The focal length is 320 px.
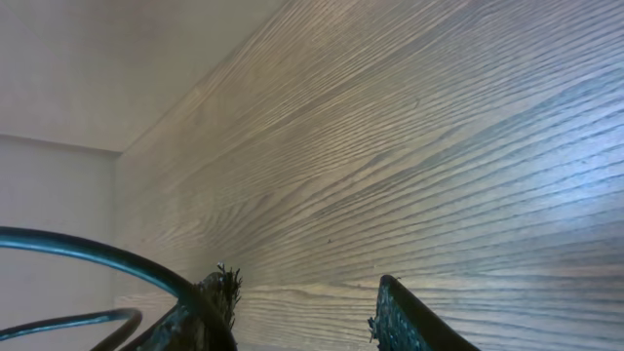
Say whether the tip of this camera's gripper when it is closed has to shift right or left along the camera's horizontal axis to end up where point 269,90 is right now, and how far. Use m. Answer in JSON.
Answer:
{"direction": "left", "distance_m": 0.056}

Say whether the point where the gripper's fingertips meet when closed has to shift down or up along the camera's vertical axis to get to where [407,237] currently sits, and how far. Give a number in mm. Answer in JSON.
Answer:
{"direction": "down", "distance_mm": 23}

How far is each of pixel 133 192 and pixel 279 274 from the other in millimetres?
563

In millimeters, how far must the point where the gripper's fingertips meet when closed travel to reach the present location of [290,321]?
323

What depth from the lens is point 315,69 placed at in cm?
38.9

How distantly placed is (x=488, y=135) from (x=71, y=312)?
95.5cm

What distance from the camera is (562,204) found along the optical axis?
0.22 m

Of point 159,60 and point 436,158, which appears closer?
point 436,158

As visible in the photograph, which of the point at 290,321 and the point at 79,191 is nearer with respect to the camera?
the point at 290,321

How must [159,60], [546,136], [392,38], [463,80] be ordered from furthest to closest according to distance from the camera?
[159,60] → [392,38] → [463,80] → [546,136]

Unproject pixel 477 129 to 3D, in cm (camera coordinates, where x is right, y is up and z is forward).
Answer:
(13.7, 3.7, 25.7)

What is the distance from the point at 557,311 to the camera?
0.699 ft

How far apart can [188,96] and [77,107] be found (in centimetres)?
23.3

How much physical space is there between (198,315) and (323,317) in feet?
1.02

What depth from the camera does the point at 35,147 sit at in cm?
77.8

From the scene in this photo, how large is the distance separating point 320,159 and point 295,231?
94 millimetres

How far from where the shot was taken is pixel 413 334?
0.06 metres

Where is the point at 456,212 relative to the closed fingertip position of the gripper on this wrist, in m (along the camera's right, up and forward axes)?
(0.123, 0.003, 0.168)

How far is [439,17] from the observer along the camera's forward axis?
0.29 meters

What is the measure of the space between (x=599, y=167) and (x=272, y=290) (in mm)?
348

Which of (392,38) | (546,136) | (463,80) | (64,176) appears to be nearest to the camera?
(546,136)

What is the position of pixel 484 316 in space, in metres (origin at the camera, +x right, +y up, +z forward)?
(0.135, -0.110, 0.243)

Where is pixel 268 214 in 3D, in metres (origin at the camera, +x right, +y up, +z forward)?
(-0.055, -0.055, 0.425)

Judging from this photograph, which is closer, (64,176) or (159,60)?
(159,60)

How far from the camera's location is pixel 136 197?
2.521 feet

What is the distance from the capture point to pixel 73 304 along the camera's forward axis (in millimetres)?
767

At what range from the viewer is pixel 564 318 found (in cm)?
21.1
